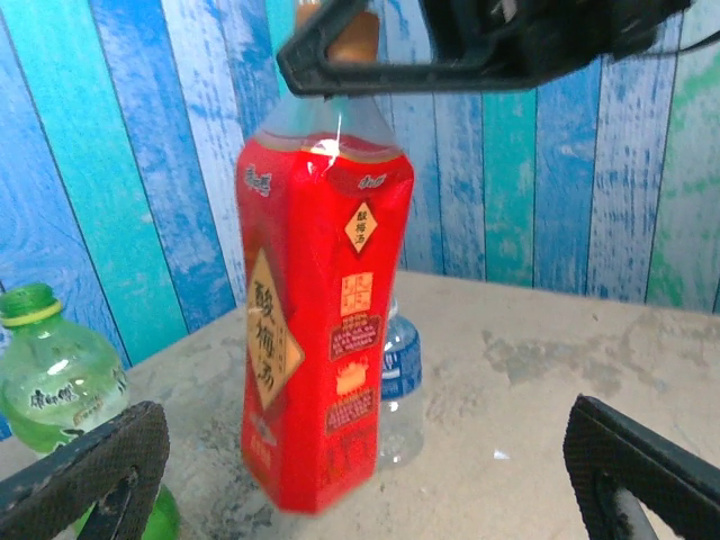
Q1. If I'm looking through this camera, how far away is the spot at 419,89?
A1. 5.6 inches, roughly.

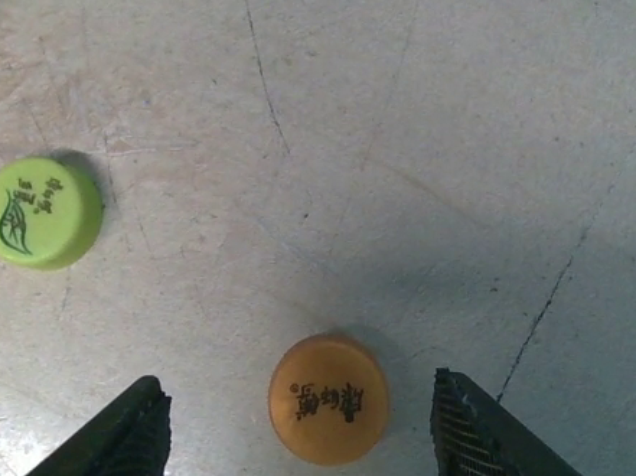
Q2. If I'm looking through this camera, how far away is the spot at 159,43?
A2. 6.2 inches, roughly.

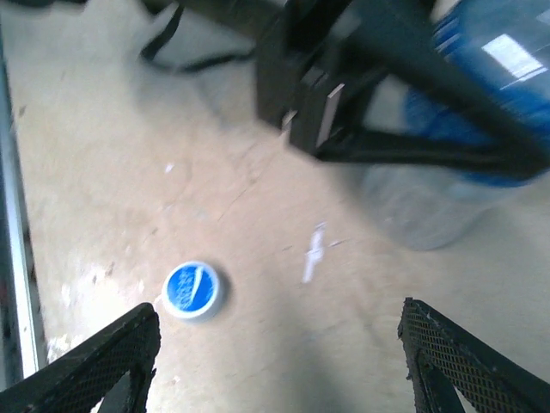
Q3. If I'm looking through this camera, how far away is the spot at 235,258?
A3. 7.7 inches, roughly.

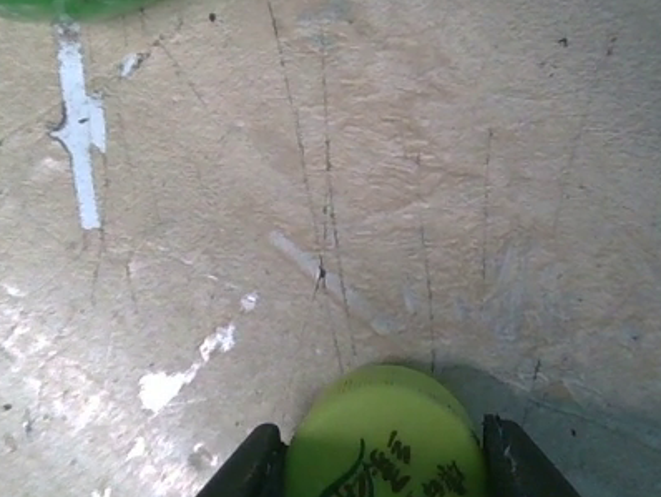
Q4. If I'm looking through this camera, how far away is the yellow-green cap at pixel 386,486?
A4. 3.4 inches, roughly.

